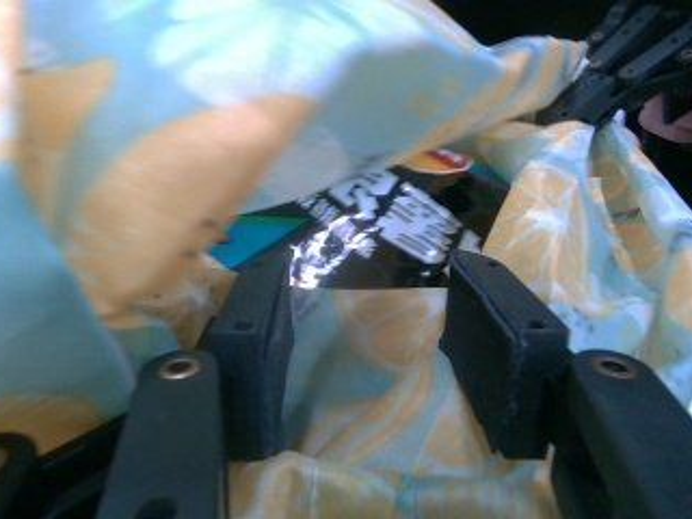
Prompt: What's the length of the vector from the spot at <267, 364> to the spot at <63, 182> in metres? Round it. Leave out the unit.
Response: 0.04

Prompt: What is the distance between the camera and the spot at <94, 375> in metres? Round it. Leave out the unit.
Response: 0.07

Prompt: Need depth of the spot at <522, 379> from the camera. Report lengths in metres. Round it. Leave out the unit.
Response: 0.07

Prompt: From the camera, how far is the spot at <63, 182> in metres? Round it. Leave out the unit.
Response: 0.07

